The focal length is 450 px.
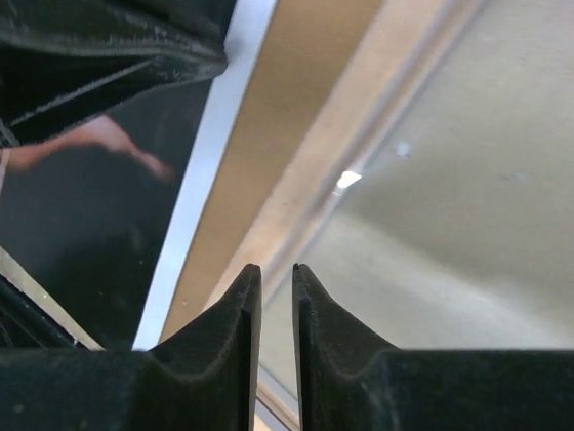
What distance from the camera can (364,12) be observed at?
0.149m

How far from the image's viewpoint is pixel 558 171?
5.34 inches

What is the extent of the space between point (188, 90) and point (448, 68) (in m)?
0.109

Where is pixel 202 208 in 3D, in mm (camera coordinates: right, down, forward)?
(-40, -3, 212)

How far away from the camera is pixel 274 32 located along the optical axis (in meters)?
0.167

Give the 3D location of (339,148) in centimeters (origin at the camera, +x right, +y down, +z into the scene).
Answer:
(1.9, -2.4, 15.9)

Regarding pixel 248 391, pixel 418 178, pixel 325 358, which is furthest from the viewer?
pixel 418 178

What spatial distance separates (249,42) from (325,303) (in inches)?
4.45

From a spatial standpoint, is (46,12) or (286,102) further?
(286,102)

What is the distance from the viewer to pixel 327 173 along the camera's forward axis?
16.4 centimetres

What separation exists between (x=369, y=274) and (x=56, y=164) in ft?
0.645

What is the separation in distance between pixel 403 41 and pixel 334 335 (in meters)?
0.094

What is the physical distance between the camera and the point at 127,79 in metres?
0.153

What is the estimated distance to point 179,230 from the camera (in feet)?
0.739

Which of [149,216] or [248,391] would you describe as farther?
[149,216]

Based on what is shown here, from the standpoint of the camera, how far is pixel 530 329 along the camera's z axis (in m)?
0.153

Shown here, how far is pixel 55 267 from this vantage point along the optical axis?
300mm

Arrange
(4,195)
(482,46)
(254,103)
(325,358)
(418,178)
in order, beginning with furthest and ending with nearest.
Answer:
1. (4,195)
2. (254,103)
3. (418,178)
4. (482,46)
5. (325,358)

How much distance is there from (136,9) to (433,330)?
5.99 inches

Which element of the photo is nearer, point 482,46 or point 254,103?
point 482,46

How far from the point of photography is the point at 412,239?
166 mm

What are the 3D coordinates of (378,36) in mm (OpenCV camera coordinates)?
(28, -55, 138)
